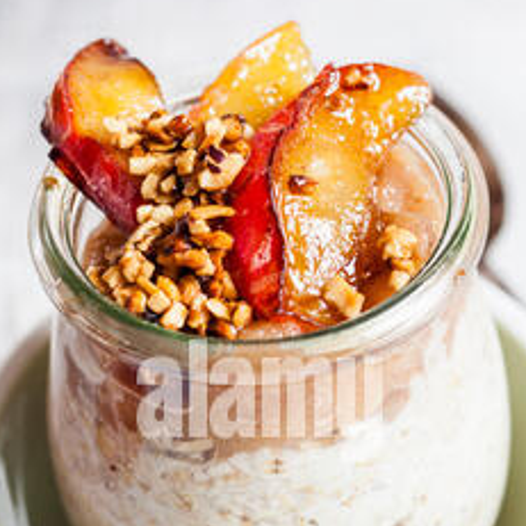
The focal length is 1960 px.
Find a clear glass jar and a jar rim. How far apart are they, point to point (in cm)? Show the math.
Clear glass jar: pixel (283, 451), depth ≈ 33.2 cm
Jar rim: pixel (372, 322), depth ≈ 32.3 cm
Difference across the image ≈ 2.6 cm
Depth difference = 33.2 − 32.3 = 0.9 cm
Total distance = √(difference across the image² + depth difference²) = √(2.6² + 0.9²) = 2.8 cm
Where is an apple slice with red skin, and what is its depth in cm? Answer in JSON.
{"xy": [317, 187], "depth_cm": 33.0}
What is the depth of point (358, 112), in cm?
33.2
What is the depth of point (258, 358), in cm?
32.2
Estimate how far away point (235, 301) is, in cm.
33.0
